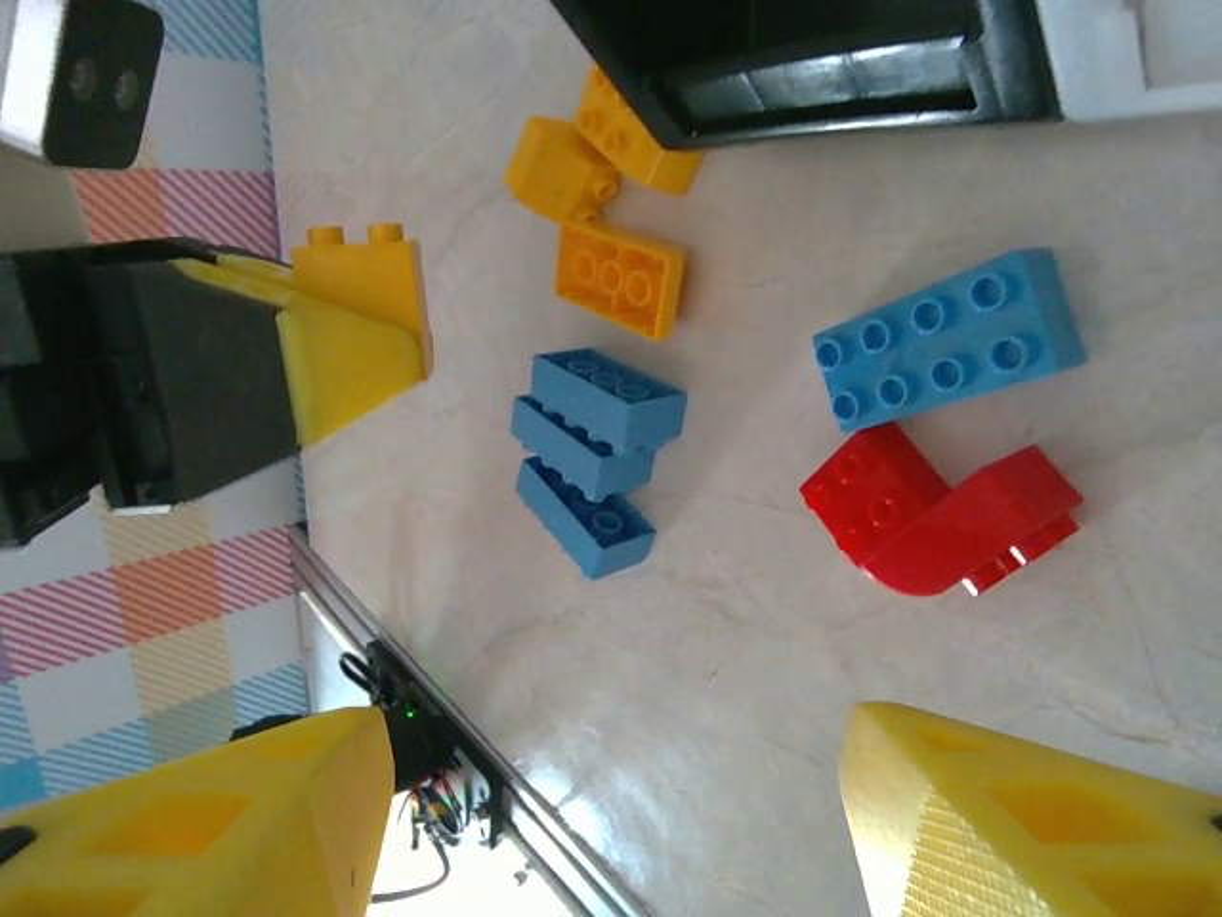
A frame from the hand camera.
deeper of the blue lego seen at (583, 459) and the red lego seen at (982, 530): blue lego
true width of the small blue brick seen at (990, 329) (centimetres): 3.0
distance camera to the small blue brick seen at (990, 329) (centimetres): 18.8
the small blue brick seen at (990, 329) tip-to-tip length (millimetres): 64
